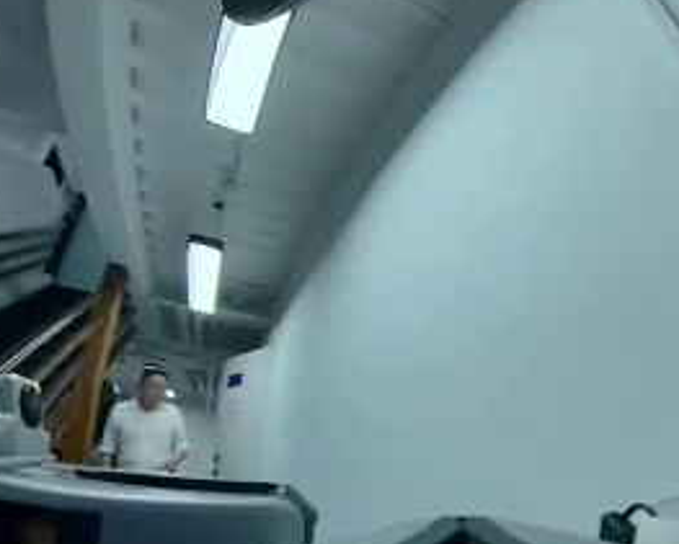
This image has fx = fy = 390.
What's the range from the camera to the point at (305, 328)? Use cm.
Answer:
205cm.
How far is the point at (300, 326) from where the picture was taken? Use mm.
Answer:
2219mm.
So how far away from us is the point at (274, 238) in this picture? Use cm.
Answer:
280cm.
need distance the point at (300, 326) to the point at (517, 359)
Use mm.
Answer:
1774mm.
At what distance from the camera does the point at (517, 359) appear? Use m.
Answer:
0.52m.
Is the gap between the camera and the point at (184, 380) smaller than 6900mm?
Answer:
Yes.
